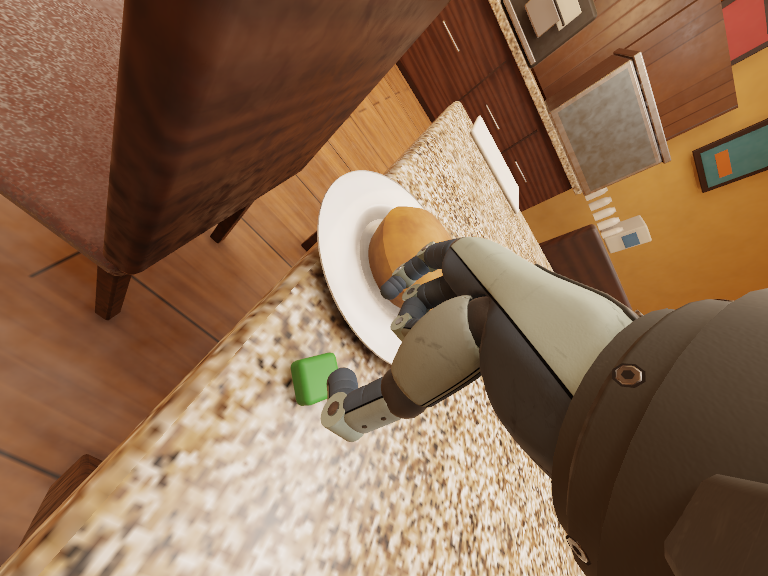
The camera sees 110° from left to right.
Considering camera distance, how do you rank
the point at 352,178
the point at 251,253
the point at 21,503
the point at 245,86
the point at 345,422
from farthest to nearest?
the point at 251,253, the point at 21,503, the point at 352,178, the point at 245,86, the point at 345,422

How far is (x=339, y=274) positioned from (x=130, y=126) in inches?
7.04

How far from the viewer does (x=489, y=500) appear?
0.28m

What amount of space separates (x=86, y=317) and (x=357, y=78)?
82.2 centimetres

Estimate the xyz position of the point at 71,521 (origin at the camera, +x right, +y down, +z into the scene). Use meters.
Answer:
(-0.117, 0.088, 0.101)

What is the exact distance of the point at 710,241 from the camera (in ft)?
12.35

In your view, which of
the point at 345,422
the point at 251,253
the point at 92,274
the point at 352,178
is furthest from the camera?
the point at 251,253

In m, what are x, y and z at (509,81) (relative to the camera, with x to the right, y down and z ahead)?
(1.111, -1.828, 2.383)

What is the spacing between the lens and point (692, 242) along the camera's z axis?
3.85 metres

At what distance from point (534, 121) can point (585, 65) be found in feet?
4.32

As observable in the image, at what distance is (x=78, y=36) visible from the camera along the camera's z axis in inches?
16.85

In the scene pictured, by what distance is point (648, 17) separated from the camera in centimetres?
262.3

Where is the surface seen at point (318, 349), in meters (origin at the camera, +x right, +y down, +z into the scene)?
(-0.046, 0.044, 0.191)

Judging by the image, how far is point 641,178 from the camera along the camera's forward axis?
140.94 inches

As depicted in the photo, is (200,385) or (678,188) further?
(678,188)

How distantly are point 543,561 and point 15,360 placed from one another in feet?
3.29

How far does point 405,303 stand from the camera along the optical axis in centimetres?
14.9

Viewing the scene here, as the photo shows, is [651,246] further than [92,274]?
Yes

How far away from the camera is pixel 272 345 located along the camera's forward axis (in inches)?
6.64

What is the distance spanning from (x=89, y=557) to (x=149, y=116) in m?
0.23

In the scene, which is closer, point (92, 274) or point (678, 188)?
point (92, 274)

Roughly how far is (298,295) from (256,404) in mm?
74

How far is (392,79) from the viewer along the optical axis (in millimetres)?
2429
